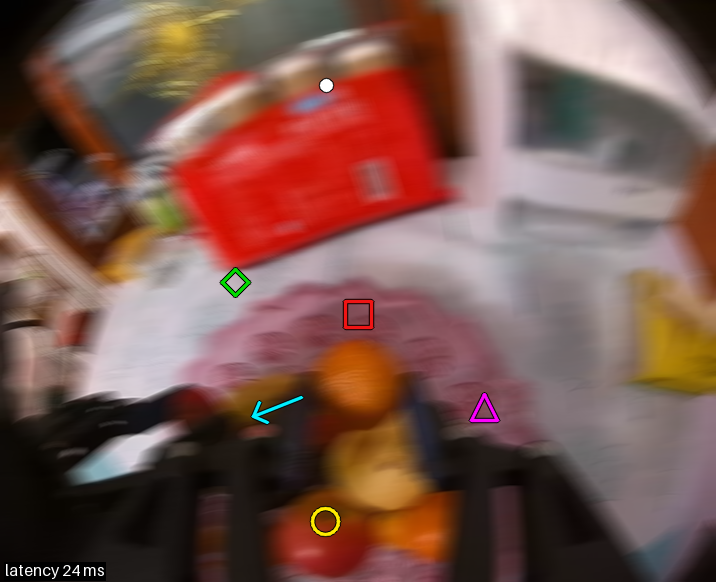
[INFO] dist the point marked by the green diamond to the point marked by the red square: 21.0 centimeters
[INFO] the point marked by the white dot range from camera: 18.9 centimeters
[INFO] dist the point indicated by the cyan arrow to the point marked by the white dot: 28.9 centimeters
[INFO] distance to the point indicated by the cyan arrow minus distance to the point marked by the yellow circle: 5.1 centimeters
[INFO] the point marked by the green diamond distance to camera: 32.7 centimeters
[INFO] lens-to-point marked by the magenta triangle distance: 14.5 centimeters
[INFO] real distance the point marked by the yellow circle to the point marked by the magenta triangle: 11.9 centimeters
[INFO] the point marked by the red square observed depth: 19.5 centimeters
